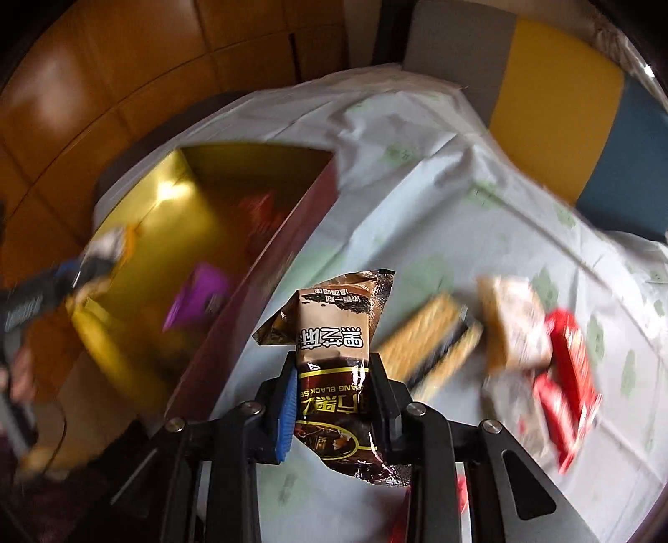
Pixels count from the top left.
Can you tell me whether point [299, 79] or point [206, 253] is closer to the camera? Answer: Point [206, 253]
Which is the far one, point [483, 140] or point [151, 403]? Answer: Point [483, 140]
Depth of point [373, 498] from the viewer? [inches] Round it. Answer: Roughly 5 inches
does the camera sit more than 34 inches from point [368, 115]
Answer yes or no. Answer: No
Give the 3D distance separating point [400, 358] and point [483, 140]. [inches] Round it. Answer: Roughly 21 inches
